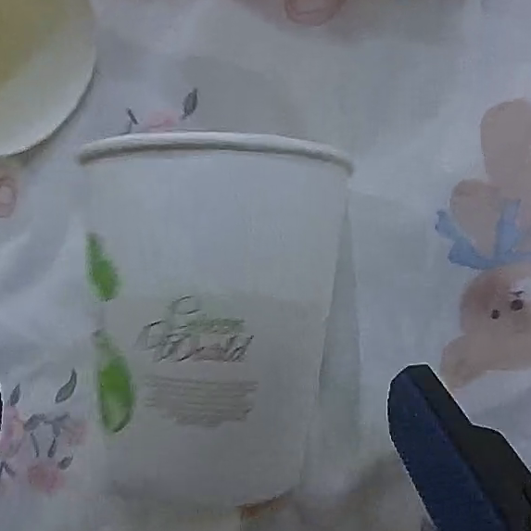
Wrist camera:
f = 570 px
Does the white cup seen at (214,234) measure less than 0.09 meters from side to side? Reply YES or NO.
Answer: YES.
